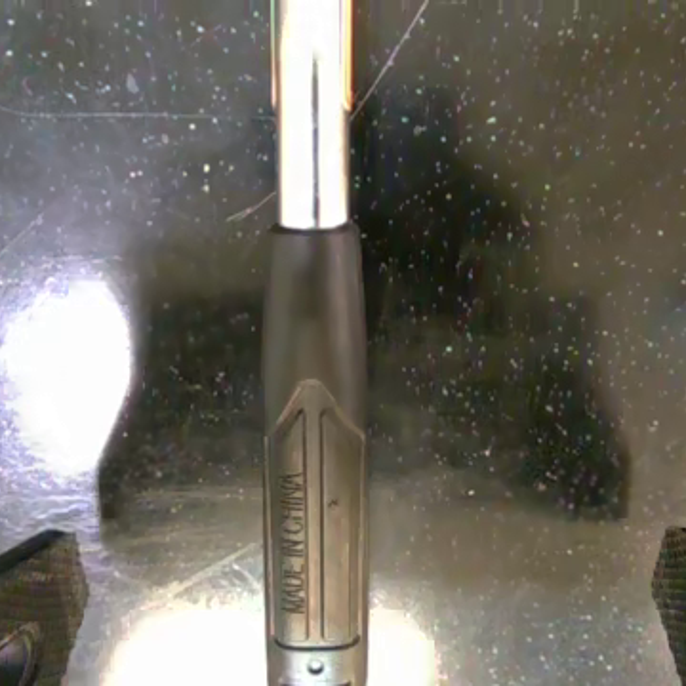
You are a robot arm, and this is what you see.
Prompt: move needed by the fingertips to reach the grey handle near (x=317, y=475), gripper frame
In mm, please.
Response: left: 9 mm, up: 11 mm, forward: 2 mm

